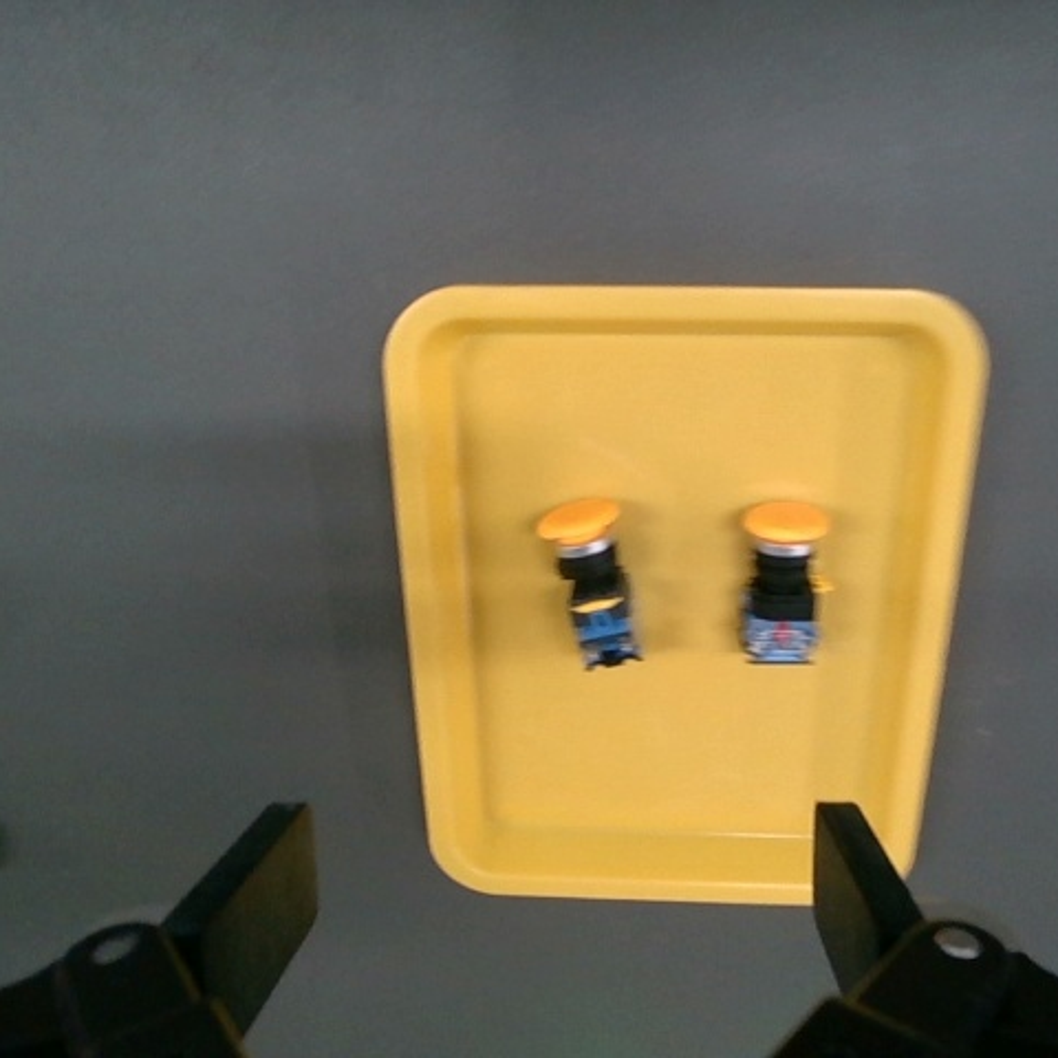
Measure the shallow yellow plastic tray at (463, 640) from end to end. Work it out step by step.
Real size ~ 26.9 cm
Endpoints: (403, 592), (954, 598)
Size in pixels = sqrt((954 - 403)**2 + (598 - 592)**2) = 551 px
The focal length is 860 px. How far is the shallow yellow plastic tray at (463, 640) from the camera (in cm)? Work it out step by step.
Depth = focal length * real size / size in pixels = 860 * 26.9 / 551 = 42.0 cm
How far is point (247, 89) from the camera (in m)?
0.379
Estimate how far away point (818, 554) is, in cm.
43.5
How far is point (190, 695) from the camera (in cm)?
48.9
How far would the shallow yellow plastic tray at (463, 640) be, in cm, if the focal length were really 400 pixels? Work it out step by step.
Depth = focal length * real size / size in pixels = 400 * 26.9 / 551 = 19.5 cm
